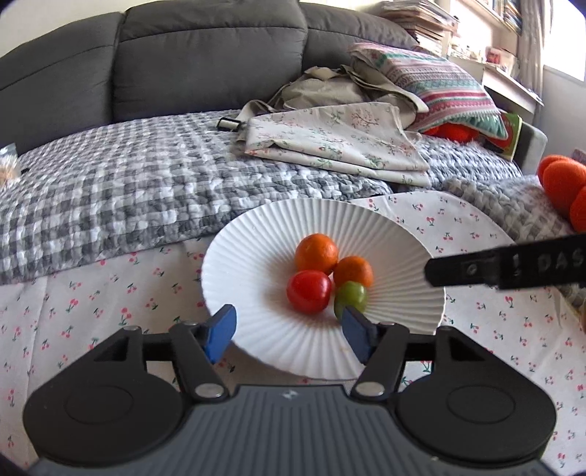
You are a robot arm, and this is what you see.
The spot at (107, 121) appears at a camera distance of 0.598 meters.
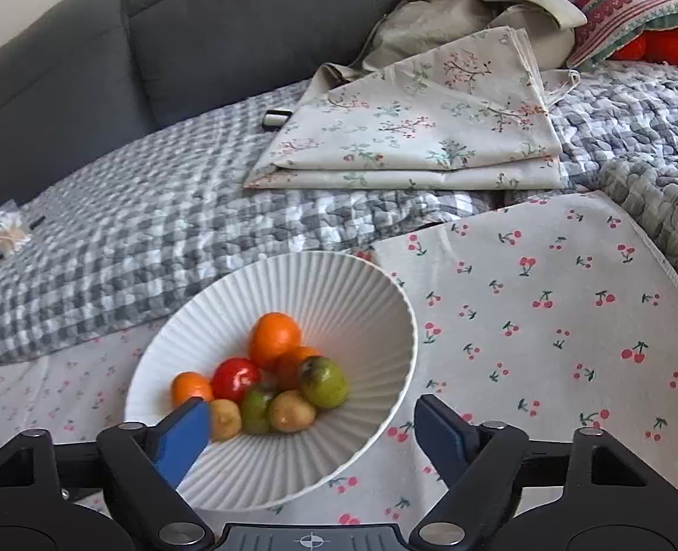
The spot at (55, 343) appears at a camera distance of 0.439 meters.
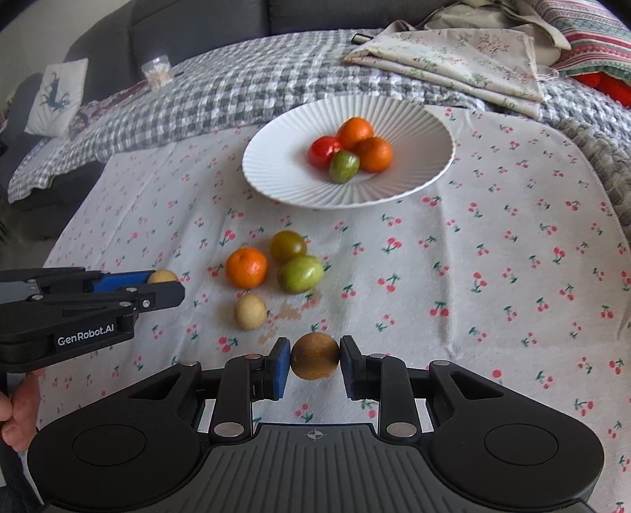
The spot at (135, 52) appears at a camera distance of 0.741 meters.
